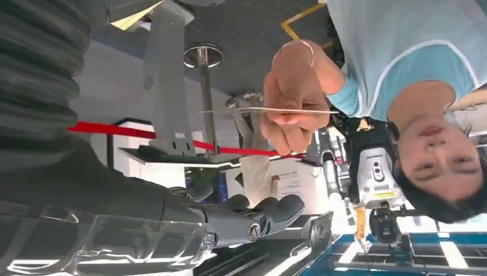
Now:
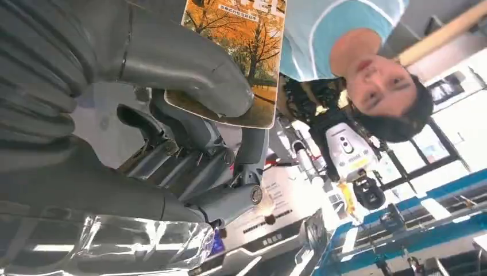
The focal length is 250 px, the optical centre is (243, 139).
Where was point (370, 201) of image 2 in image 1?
[383, 234]
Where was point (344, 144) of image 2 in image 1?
[376, 170]
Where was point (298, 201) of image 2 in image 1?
[313, 198]
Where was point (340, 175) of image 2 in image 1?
[361, 199]
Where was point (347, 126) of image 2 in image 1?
[385, 153]
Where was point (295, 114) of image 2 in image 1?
[336, 122]
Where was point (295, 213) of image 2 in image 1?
[306, 207]
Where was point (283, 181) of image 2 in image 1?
[304, 174]
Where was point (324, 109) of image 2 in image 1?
[368, 127]
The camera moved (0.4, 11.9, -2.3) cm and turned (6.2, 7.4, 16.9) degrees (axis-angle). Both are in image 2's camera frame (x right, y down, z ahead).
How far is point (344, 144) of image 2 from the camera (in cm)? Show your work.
In image 1: (376, 170)
Lens distortion: small
Corrected for the turn = (376, 170) rotated by (-6.2, -7.4, -16.9) degrees = (345, 161)
Shift in y = 161 − 144 = 17 px
Pixels from centre = 161 − 139 = 22 px
Depth = (focal length × move down − pixels from centre × move ahead) ÷ shift = (250 × 11.9 − 22 × (-2.3)) ÷ 17 = (2975 − (-50.6)) ÷ 17 = 3025.6 ÷ 17 = 178.0 cm
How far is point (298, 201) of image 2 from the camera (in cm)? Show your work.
In image 1: (313, 198)
Lens distortion: small
Corrected for the turn = (313, 198) rotated by (-6.2, -7.4, -16.9) degrees = (299, 206)
Shift in y = 206 − 201 = 5 px, too small to triangulate
Depth by eye ≈ 778.3 cm
